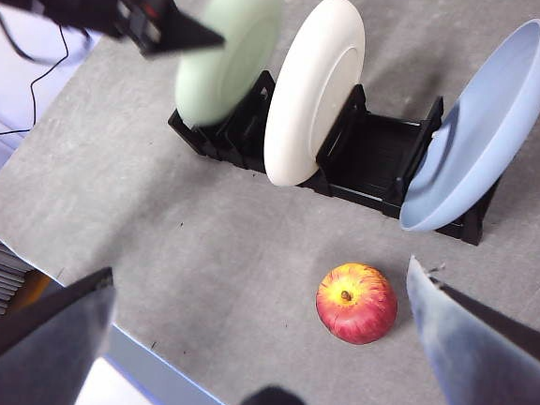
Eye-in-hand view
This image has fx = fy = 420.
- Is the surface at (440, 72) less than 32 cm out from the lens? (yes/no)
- No.
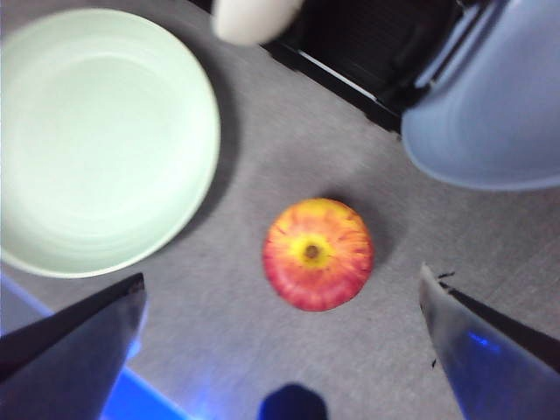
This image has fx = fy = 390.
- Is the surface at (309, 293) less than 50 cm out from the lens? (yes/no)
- Yes.
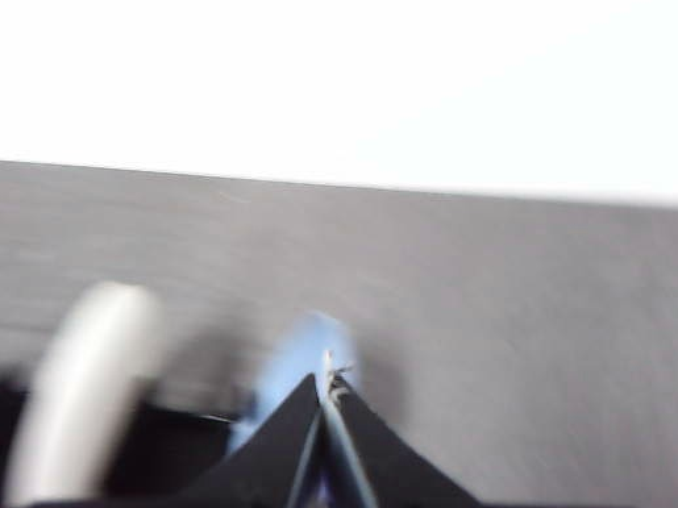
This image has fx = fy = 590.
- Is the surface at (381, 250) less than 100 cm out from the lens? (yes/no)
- Yes.
